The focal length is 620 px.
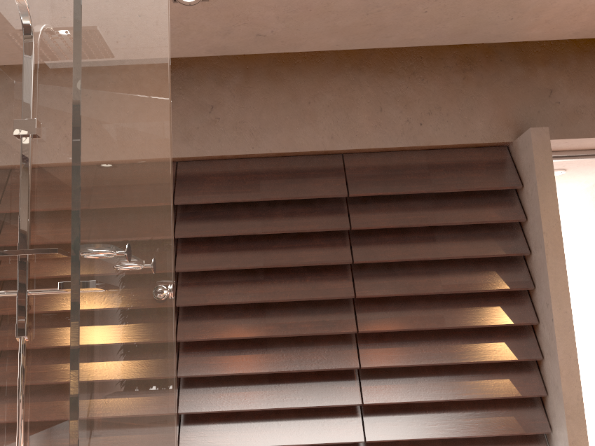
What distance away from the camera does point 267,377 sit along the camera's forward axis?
340 cm

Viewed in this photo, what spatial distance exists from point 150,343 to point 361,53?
8.81 feet

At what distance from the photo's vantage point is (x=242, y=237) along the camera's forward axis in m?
3.54

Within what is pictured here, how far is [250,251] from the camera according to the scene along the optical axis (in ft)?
11.4

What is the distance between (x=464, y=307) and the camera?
3458mm

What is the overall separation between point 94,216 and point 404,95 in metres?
2.88

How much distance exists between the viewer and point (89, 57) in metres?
1.10

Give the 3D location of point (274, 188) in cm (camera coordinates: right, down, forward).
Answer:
(-13, -19, 352)

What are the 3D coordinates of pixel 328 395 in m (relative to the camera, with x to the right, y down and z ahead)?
(0.16, 0.93, 3.32)

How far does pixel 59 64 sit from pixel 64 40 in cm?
8

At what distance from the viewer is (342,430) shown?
330cm

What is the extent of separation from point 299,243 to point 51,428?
6.33 ft

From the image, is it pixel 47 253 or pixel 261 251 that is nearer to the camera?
pixel 47 253

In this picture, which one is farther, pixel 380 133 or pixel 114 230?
pixel 380 133

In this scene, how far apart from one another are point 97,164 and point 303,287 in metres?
2.39

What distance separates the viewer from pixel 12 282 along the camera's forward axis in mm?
1862

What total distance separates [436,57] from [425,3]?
75cm

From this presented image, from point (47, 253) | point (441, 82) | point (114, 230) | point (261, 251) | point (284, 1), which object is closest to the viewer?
point (114, 230)

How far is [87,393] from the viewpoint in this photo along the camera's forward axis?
1003 millimetres

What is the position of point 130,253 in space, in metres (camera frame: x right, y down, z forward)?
(-0.36, 0.07, 1.34)

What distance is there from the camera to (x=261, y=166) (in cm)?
363

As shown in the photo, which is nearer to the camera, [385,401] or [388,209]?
[385,401]

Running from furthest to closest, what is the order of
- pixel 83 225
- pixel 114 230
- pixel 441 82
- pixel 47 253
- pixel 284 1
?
pixel 441 82
pixel 284 1
pixel 47 253
pixel 114 230
pixel 83 225
